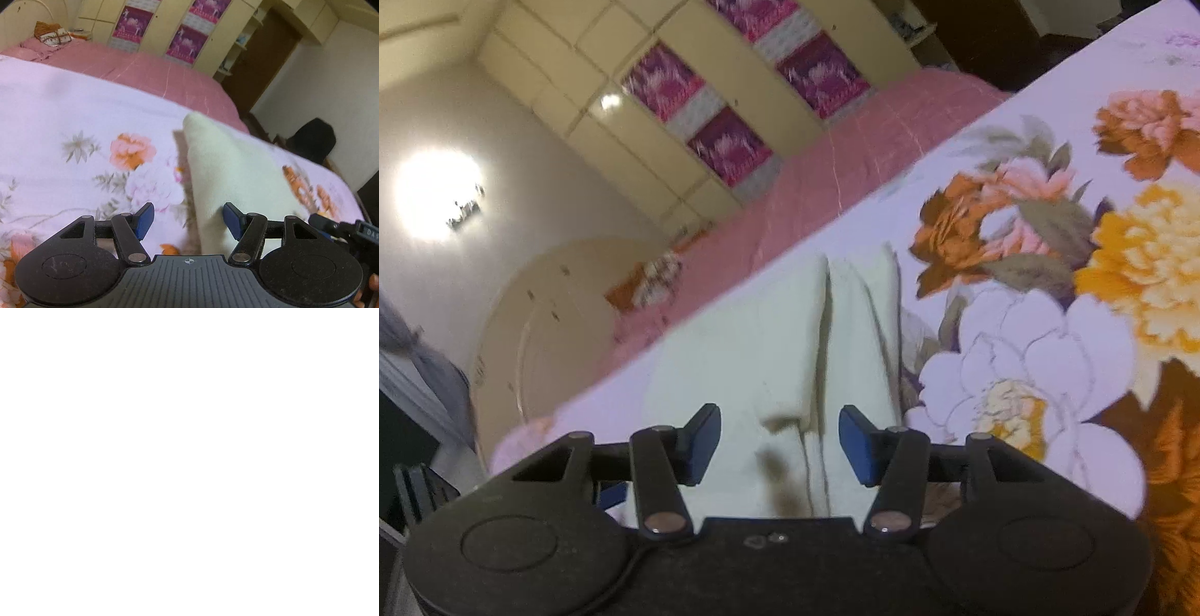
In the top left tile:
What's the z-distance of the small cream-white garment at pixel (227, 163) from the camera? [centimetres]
Its depth is about 20.4 centimetres.
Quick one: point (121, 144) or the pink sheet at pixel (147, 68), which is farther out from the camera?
The pink sheet at pixel (147, 68), by depth.
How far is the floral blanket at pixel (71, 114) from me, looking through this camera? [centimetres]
20.0 centimetres, roughly.
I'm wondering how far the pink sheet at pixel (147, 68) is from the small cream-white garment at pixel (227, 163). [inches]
The distance is about 48.2 inches.
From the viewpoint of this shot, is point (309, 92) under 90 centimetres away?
nope
